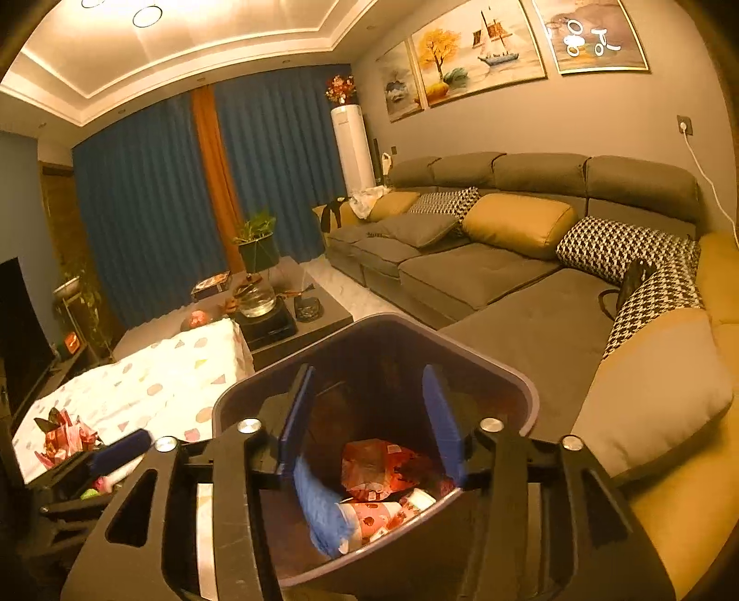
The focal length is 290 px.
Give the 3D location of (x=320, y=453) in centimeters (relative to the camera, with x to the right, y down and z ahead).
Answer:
(-6.0, 19.1, 32.3)

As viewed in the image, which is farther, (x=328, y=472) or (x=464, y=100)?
(x=464, y=100)

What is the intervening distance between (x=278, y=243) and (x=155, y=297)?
1.579m

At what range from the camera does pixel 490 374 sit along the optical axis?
0.194 meters

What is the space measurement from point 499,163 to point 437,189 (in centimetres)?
67.7

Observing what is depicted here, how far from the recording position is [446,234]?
61.42 inches

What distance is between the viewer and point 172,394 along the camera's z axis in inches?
13.23

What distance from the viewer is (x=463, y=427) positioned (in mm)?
76

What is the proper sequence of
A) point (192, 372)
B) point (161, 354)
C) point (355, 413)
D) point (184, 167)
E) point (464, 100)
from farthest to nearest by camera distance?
1. point (184, 167)
2. point (464, 100)
3. point (161, 354)
4. point (192, 372)
5. point (355, 413)

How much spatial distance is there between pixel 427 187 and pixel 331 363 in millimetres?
2199

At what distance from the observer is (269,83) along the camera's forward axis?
7.757 feet

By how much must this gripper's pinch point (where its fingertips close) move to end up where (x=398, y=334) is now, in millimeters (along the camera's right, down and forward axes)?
(31, -3, 177)

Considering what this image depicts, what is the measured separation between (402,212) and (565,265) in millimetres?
1331

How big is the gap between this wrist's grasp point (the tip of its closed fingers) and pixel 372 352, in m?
0.197

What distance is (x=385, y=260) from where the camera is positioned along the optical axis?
1.549 metres

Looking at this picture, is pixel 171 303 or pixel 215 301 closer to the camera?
pixel 215 301

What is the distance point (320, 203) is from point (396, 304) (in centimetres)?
198.7

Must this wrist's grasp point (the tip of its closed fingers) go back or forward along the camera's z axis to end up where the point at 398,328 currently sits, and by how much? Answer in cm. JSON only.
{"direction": "forward", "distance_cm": 17.3}

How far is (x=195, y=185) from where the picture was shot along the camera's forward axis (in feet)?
7.964

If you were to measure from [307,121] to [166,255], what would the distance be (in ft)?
7.084

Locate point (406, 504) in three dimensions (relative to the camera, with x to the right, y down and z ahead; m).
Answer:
(0.040, 0.211, 0.243)

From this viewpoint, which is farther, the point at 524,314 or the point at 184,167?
the point at 184,167

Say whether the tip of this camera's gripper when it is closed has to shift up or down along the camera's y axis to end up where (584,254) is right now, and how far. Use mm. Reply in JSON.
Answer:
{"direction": "up", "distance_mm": 227}

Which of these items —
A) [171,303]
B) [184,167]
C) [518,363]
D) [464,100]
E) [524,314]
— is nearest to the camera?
[518,363]

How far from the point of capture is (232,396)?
264 mm

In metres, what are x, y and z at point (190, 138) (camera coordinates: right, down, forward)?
(-1.880, -1.738, 2.224)

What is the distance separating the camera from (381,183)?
3.013 meters
